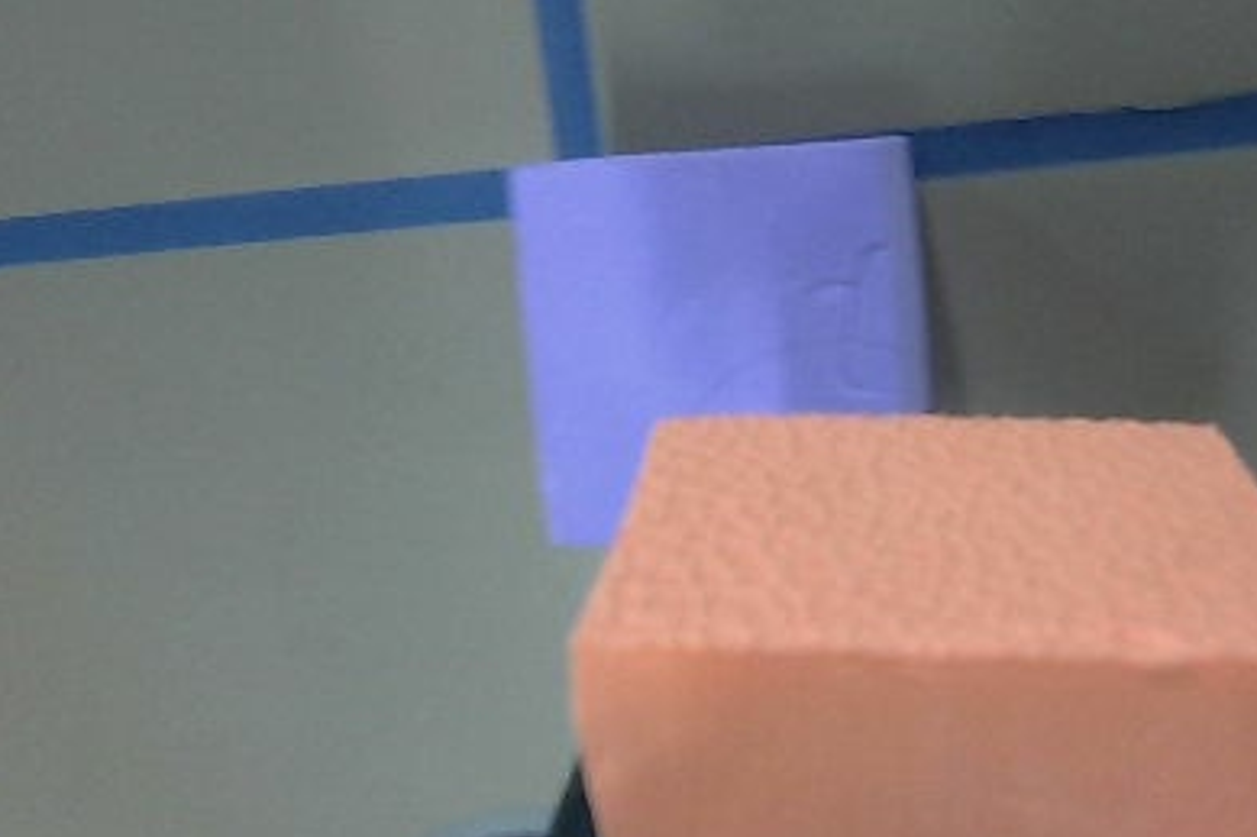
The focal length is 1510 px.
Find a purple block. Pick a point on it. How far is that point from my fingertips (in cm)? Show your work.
Where the fingertips would meet: at (945, 721), depth ≈ 15.9 cm
Purple block: at (728, 279), depth ≈ 22.4 cm
Ahead = object depth − fingertip depth = 22.4 − 15.9 = 6.5 cm
Right of the fingertips ≈ -2.8 cm
Down from the fingertips ≈ -5.0 cm
Straight-line distance = √(ahead² + right² + down²) = √(6.5² + (-2.8)² + (-5.0)²) = 8.7 cm
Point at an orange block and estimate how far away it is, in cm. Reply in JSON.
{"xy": [987, 722], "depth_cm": 10.7}
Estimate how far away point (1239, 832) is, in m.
0.107
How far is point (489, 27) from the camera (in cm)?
28.5
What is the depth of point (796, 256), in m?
0.223
